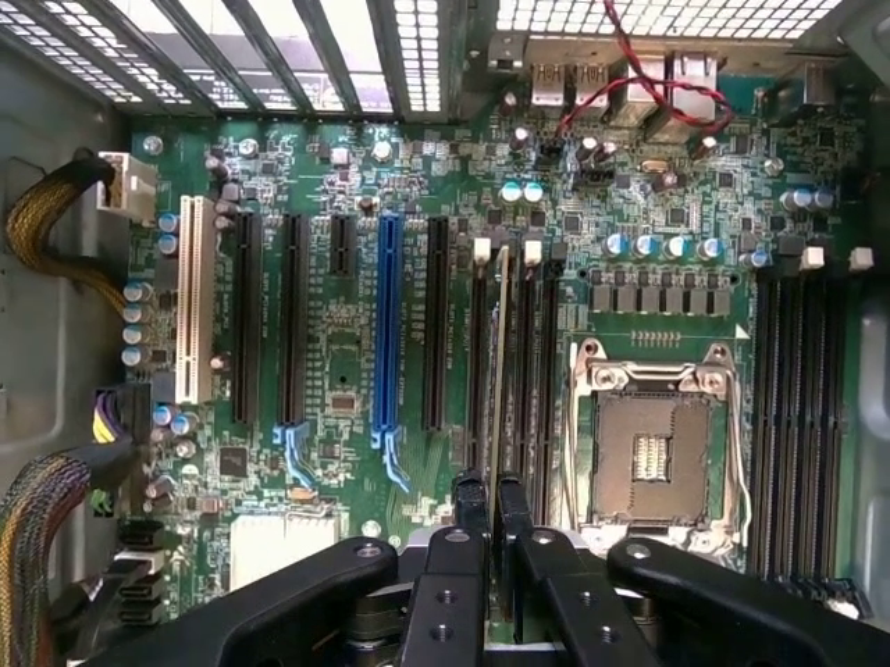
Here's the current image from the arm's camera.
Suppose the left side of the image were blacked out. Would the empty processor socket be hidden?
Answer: no
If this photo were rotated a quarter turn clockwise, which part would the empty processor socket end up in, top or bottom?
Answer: bottom
